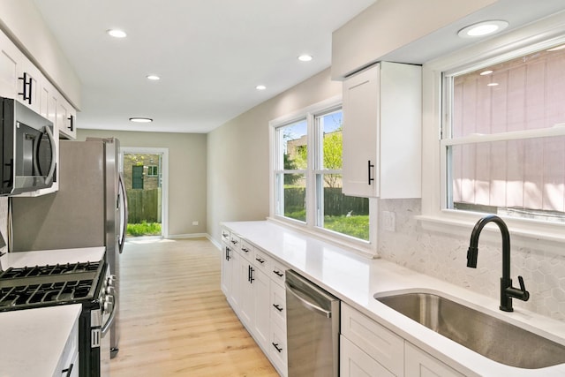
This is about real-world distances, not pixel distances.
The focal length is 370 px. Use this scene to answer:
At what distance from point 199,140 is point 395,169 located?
722cm

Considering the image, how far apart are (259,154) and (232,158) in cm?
145

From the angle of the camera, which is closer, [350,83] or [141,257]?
[350,83]

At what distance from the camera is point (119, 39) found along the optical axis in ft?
8.92

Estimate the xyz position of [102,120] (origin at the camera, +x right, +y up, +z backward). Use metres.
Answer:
(-3.23, 1.22, -6.66)

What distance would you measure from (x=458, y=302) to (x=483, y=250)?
0.29m

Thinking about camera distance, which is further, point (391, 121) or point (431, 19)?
point (391, 121)

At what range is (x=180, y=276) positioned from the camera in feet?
17.6

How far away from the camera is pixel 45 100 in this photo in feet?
8.17

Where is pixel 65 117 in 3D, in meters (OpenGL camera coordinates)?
(-1.92, 0.63, -3.29)

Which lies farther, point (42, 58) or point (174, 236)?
point (174, 236)

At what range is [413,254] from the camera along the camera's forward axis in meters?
2.30

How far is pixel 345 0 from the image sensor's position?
2105mm

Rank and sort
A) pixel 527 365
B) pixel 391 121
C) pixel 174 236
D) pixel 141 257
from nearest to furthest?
1. pixel 527 365
2. pixel 391 121
3. pixel 141 257
4. pixel 174 236

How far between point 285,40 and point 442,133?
1.32 meters

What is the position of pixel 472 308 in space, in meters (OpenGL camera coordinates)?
(0.87, -0.55, -1.70)

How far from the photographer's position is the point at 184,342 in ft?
10.8

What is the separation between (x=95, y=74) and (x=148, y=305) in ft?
8.28

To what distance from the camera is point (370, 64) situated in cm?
220

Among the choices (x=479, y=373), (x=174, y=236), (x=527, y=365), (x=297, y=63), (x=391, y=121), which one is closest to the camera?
(x=479, y=373)

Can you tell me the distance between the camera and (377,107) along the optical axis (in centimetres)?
213

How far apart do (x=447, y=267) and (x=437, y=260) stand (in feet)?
0.26

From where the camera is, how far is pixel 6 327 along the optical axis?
1.48 meters
